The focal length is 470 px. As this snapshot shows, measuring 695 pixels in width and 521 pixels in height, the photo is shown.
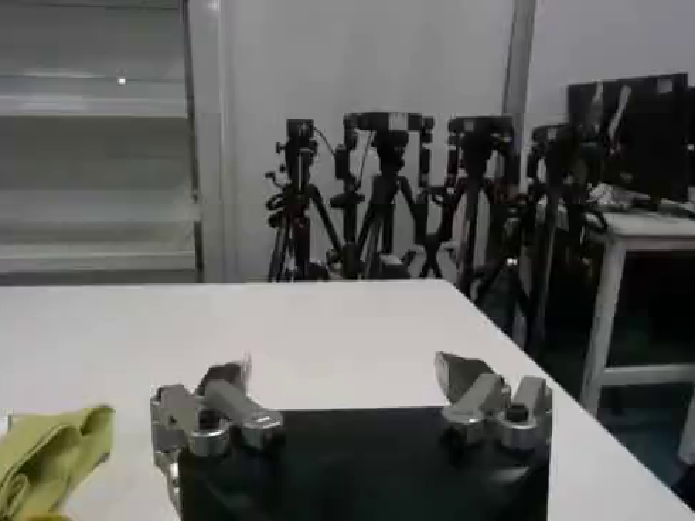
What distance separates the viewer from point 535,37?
1766 millimetres

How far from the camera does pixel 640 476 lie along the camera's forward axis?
0.345 metres

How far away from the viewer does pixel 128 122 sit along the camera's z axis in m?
1.418

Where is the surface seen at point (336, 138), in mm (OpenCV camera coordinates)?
(-43, -452, 1748)

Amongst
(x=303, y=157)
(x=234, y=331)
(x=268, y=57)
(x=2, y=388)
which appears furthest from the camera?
(x=268, y=57)

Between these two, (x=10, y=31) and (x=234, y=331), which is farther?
(x=10, y=31)

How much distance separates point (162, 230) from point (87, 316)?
0.829m

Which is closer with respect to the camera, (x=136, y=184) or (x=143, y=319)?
(x=143, y=319)

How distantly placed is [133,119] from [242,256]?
1.965 ft

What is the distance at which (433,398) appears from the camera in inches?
17.56

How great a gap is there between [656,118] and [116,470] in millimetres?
1607

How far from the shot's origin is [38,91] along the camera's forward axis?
4.574ft

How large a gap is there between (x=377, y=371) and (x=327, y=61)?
1444 mm

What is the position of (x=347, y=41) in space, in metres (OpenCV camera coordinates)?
(-0.001, -0.773, 1.670)

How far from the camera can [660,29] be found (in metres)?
1.824

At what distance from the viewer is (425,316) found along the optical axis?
25.40 inches

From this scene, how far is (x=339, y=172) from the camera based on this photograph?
1312 mm
